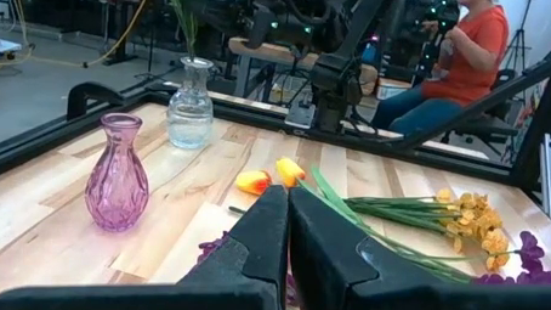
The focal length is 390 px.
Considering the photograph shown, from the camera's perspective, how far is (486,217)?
49.1cm

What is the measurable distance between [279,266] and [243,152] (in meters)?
0.58

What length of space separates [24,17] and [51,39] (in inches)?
14.83

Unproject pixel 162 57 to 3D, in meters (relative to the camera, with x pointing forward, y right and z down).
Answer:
(4.394, -1.306, -1.114)

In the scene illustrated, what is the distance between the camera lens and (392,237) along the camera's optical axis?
1.580 ft

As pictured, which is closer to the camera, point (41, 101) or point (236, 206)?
point (236, 206)

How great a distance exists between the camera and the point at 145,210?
0.43 m

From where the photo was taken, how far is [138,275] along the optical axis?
337mm

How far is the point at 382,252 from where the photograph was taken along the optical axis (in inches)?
2.77

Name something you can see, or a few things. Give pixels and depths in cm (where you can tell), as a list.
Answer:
- clear vase (188, 114)
- table (271, 203): 9.4 cm

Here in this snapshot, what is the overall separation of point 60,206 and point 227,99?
55.3 centimetres

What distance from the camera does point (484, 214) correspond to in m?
0.50

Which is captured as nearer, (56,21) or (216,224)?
(216,224)

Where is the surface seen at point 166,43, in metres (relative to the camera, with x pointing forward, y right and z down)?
(4.319, -1.231, -1.261)

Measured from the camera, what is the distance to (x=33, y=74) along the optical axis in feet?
11.39

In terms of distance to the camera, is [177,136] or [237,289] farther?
[177,136]

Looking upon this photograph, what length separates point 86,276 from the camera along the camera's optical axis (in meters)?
0.32

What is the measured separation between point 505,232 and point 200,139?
0.45m
